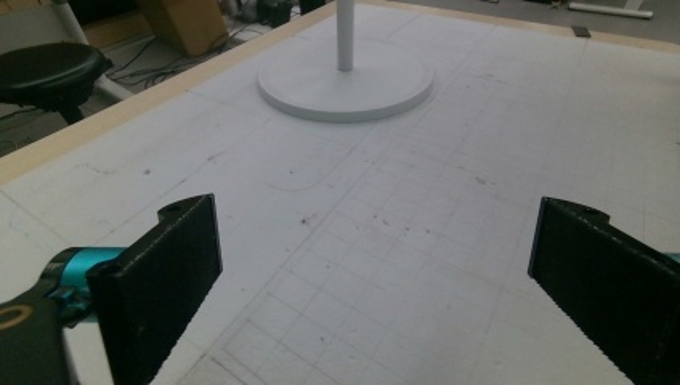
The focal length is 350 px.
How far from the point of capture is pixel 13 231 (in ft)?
0.838

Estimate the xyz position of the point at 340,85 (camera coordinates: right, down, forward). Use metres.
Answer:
(0.000, -0.120, 0.391)

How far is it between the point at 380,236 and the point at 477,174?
11.0 centimetres

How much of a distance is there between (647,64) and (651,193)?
11.16 inches

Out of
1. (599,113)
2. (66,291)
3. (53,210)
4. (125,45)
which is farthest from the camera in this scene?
(125,45)

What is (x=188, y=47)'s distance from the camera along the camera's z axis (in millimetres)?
2077

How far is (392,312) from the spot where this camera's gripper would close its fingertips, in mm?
114

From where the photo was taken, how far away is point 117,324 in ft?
0.199

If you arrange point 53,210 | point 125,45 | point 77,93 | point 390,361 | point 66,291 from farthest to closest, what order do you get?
1. point 125,45
2. point 77,93
3. point 53,210
4. point 390,361
5. point 66,291

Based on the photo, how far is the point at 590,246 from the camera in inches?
2.91

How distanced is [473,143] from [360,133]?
4.25 inches

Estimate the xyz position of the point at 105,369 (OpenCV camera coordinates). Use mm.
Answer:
(-125, 94, 183)

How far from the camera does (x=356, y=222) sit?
10.14 inches

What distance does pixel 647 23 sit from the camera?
7.695 ft

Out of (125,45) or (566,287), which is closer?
(566,287)

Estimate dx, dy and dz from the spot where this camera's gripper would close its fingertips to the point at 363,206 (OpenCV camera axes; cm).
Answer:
(0.8, 0.3, 15.7)

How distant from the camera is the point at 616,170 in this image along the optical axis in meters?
0.296

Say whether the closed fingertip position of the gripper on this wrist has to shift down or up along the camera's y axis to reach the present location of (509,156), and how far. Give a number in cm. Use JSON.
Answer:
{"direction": "up", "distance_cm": 4.0}

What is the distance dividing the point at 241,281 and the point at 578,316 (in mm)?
188

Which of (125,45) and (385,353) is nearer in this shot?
(385,353)

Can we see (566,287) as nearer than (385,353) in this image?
Yes

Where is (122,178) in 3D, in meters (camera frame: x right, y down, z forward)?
(-0.188, -0.012, 0.298)

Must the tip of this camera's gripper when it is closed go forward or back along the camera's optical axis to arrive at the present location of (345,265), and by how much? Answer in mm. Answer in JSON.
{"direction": "forward", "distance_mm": 117}

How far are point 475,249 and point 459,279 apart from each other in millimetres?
29

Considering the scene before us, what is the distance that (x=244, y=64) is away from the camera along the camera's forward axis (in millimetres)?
467

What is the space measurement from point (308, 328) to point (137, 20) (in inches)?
107.38

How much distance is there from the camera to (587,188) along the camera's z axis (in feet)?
0.919
